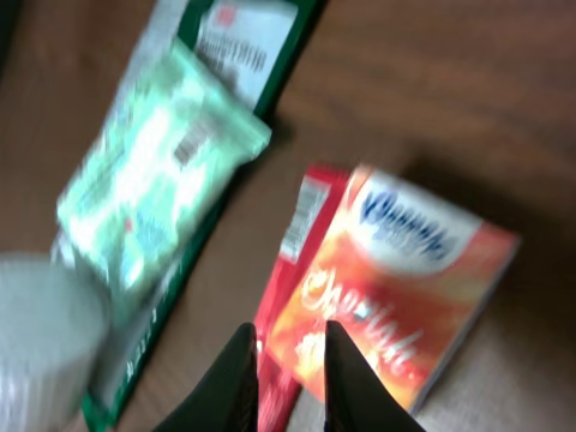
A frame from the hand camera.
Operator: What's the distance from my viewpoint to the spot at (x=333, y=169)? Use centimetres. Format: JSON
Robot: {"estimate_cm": 16.9}
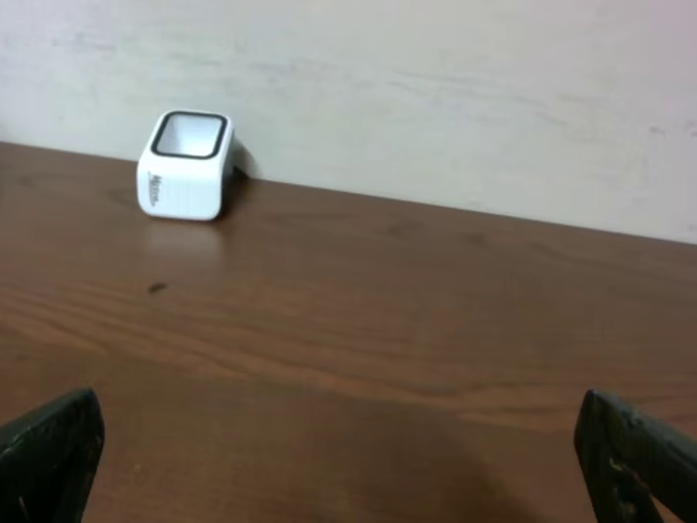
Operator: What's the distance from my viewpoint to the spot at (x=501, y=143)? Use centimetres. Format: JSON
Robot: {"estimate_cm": 56.0}
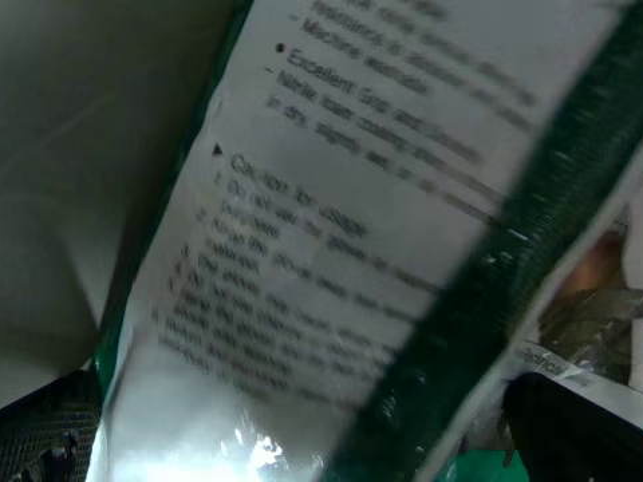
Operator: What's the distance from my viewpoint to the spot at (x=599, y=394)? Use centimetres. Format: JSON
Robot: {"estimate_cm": 10.2}
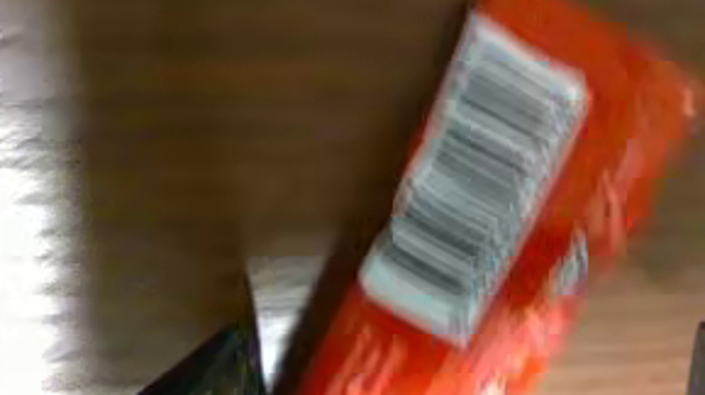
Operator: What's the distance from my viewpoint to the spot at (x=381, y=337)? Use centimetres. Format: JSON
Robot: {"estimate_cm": 9.3}
